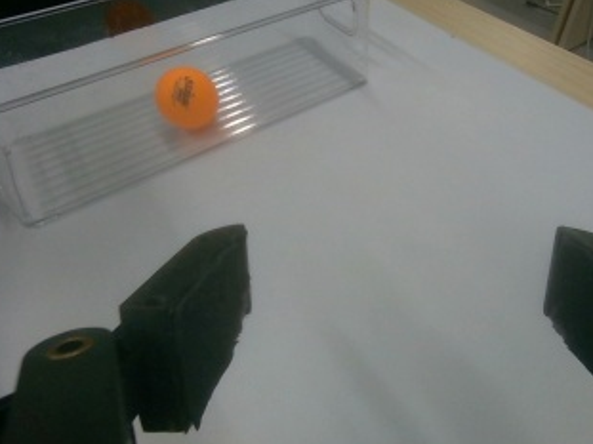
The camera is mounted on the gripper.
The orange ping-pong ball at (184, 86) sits 11 inches from the camera.
